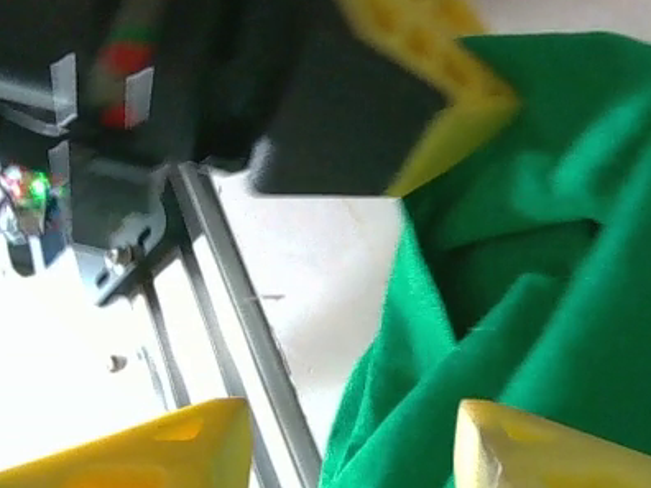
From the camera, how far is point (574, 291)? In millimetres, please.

134 mm

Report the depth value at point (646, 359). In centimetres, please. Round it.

13 cm

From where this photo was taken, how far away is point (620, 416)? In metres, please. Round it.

0.13 m

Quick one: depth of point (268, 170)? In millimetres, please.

156 mm

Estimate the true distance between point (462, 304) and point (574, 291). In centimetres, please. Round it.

5 cm

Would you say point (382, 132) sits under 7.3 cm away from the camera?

Nope

